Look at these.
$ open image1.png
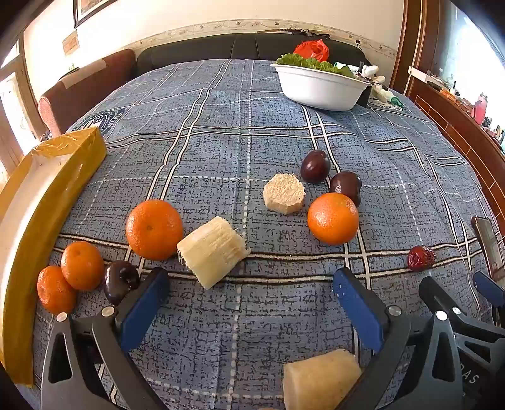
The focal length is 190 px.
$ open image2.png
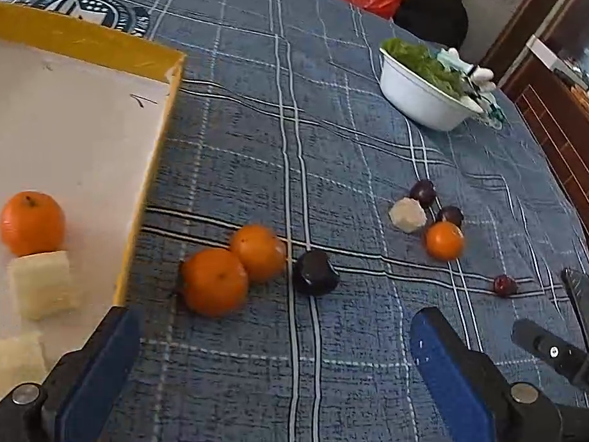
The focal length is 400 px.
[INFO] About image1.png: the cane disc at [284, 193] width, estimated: 2.9 centimeters
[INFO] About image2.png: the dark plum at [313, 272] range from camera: 24.0 centimeters
